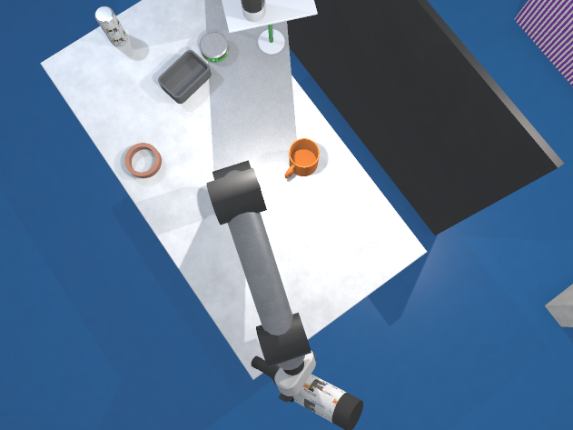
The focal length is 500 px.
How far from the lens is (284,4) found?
134.8 centimetres

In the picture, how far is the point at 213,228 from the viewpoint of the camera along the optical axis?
1.44 m

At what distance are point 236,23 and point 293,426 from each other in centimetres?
159.7

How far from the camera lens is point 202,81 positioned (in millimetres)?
1507

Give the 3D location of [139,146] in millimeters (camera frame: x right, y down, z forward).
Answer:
(-423, -195, 1460)

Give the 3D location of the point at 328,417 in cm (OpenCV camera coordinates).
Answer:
(9.7, 46.9, 116.2)

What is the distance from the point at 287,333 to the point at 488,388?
1458 mm

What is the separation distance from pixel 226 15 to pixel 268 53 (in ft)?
0.72

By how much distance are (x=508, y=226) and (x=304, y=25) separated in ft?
4.13

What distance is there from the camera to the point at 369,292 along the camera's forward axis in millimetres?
1397

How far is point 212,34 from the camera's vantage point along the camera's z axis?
4.969 ft

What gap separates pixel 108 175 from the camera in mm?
2324

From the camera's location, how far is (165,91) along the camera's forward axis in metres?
1.50

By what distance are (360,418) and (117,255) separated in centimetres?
126.7

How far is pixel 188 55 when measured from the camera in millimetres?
1510

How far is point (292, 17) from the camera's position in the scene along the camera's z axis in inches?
52.78

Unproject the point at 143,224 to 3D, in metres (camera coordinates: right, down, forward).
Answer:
(-0.641, 0.042, 2.279)
